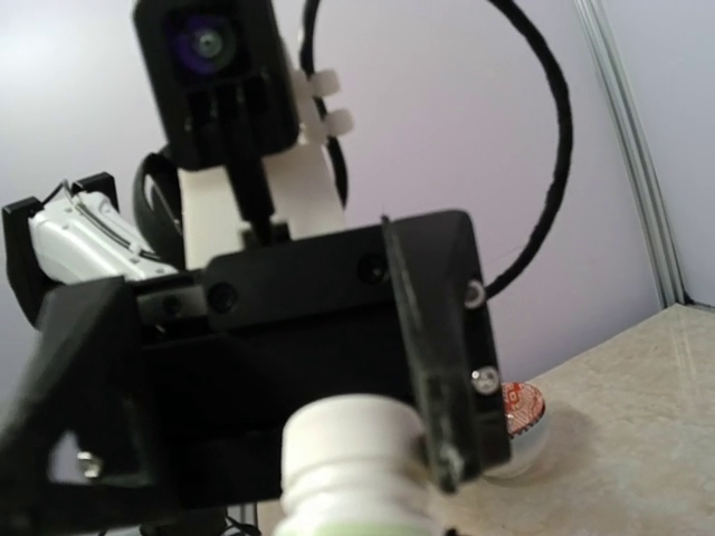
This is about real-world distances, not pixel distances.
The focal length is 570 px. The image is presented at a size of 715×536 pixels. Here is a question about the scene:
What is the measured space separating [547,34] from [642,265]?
0.403 m

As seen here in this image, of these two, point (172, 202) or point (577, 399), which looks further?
point (577, 399)

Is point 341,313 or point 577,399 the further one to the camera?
point 577,399

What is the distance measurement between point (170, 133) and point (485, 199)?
2.325 ft

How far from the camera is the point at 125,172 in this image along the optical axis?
703 millimetres

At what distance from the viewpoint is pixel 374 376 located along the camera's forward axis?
0.151 meters

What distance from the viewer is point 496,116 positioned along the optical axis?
2.614ft

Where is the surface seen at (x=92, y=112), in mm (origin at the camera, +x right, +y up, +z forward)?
(-335, 202, 683)

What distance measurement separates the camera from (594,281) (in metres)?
0.863

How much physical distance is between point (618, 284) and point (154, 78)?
88.2cm

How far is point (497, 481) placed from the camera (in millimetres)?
600

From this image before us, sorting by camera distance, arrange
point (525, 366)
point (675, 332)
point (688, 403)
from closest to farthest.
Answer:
point (688, 403)
point (675, 332)
point (525, 366)

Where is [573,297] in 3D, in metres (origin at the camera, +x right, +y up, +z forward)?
(0.347, -0.046, 0.857)

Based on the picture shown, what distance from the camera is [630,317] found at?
0.886 m

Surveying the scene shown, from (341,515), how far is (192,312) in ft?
0.316

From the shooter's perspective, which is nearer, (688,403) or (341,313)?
(341,313)

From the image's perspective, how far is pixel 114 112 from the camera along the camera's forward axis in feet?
2.263

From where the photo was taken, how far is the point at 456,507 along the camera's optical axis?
58.4 cm

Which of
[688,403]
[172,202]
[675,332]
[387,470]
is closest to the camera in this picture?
[387,470]

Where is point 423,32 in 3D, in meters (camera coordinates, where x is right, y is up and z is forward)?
(0.101, 0.330, 0.760)

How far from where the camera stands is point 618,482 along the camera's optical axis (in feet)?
1.691

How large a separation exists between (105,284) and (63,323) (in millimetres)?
21

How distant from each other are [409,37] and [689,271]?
57.3cm
